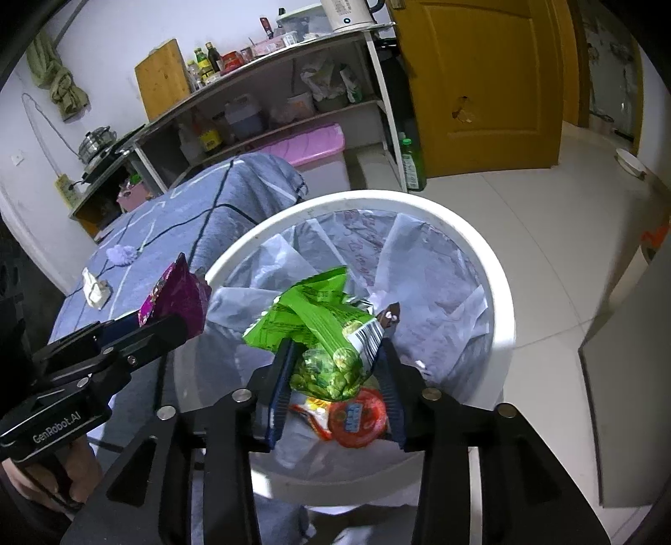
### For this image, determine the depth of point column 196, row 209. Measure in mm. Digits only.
340

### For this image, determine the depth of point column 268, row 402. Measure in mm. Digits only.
74

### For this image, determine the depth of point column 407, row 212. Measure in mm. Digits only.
207

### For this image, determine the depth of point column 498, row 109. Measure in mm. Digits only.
756

